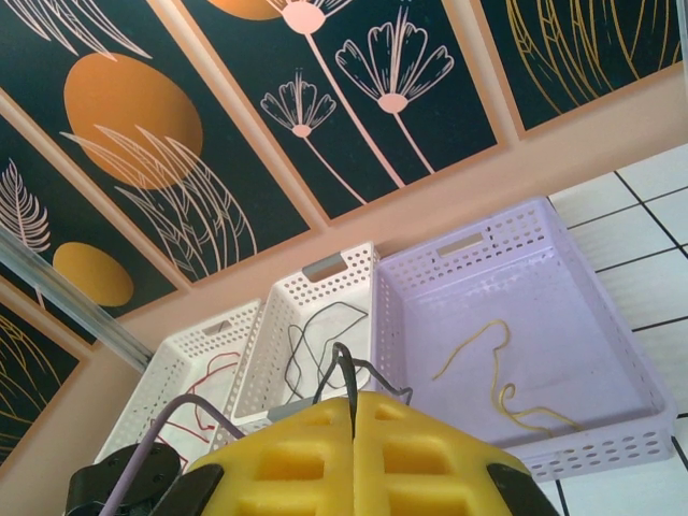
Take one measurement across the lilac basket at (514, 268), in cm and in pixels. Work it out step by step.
Real size ≈ 33.5 cm
Opposite edges: (435, 239), (582, 474)
Apparent size = sqrt((582 - 435)^2 + (474 - 239)^2) = 277 px
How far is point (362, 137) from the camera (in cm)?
67.3
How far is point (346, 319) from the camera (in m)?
0.71
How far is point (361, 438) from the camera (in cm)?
7.1
